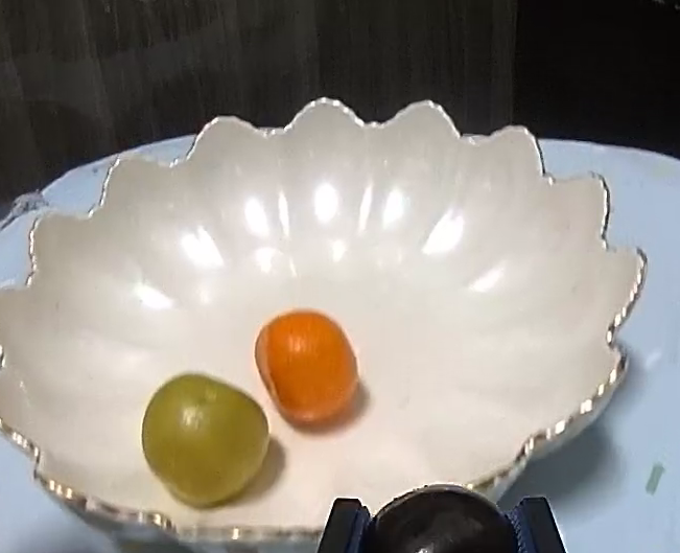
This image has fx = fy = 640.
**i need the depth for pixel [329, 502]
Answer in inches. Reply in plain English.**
Pixel [329, 502] sits 9.1 inches from the camera.

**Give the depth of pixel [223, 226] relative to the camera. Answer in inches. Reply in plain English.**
In camera coordinates, pixel [223, 226] has a depth of 14.5 inches.

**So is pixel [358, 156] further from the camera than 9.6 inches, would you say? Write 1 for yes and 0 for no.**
1

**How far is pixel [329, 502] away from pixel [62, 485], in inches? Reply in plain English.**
Pixel [329, 502] and pixel [62, 485] sit about 4.0 inches from each other.

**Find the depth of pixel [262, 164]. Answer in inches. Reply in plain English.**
From the viewpoint of this photo, pixel [262, 164] is 14.8 inches away.

